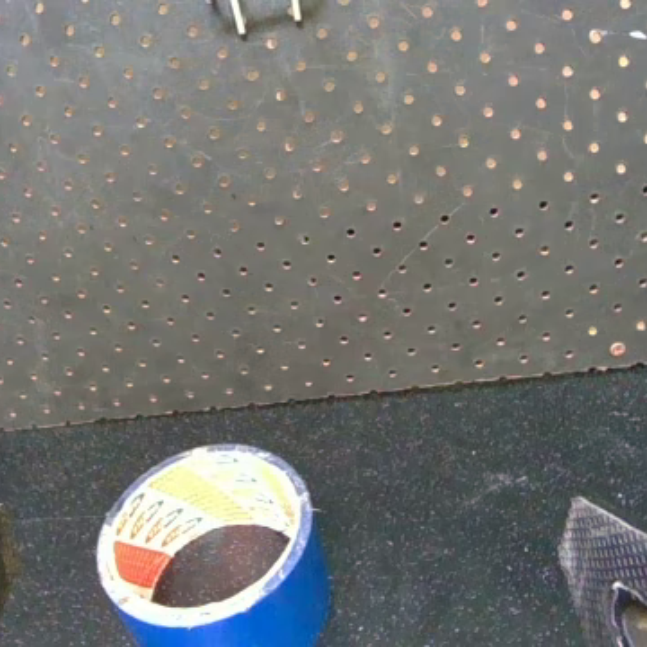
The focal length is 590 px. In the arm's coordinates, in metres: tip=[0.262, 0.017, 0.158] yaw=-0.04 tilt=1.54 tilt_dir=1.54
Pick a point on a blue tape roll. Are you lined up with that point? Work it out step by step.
Blue tape roll: at (274, 617)
Spot straight below the gripper: below the image
Offset right in the image ≈ -0.028 m
Offset up in the image ≈ 0.060 m
Image right, in the arm's axes = (cos(yaw), sin(yaw)) = (cos(-0.04), sin(-0.04)) = (0.999, -0.040)
Image up, in the arm's axes = (-sin(yaw), cos(yaw)) = (0.040, 0.999)
Move = offset right × image right + offset up × image up = -0.028 × (0.999, -0.040) + 0.060 × (0.040, 0.999) = (-0.026, 0.061) m
Target = tip + move = (0.262, 0.017) + (-0.026, 0.061) = (0.236, 0.078) m
Length of the move = √((-0.026)² + 0.061²) = 0.066 m
Lined up (within 0.02 m)? 0.066 ≥ 0.02, so no
